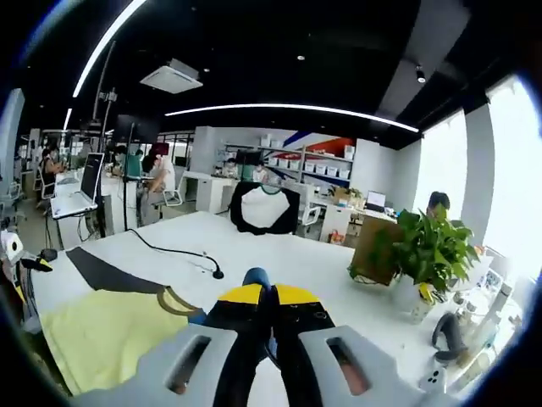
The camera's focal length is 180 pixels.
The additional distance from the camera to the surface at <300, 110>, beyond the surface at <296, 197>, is 3.25 m.
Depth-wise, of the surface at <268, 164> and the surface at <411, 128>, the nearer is the surface at <411, 128>.
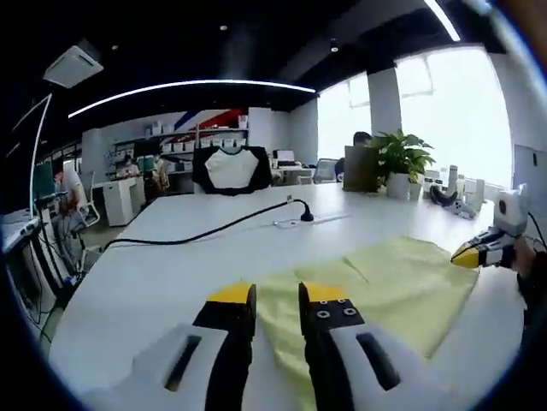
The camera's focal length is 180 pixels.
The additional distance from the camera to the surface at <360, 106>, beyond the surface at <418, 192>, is 2.07 m.
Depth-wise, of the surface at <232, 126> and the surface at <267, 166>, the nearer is the surface at <267, 166>.
